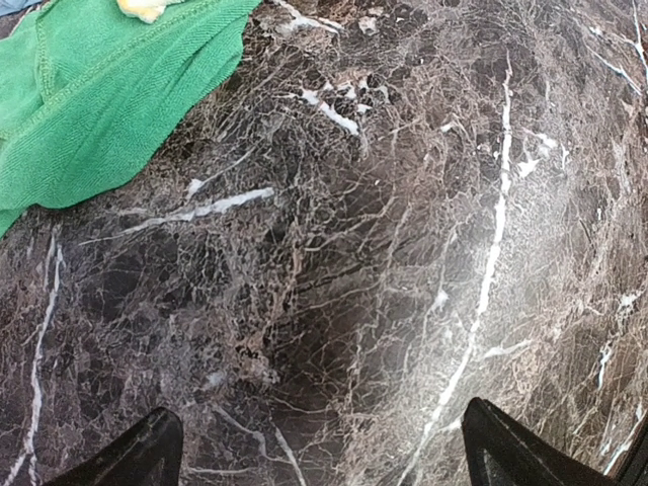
**Estimate how far from the lens the green towel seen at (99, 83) is. A rough figure will do. Tell me briefly.**
Looks like 134 mm.

**What left/right and up/down correction puts the green towel dead ahead of the jaws? A rough figure will do. Reply in plain English.**
108 mm left and 104 mm up in the gripper's own frame.

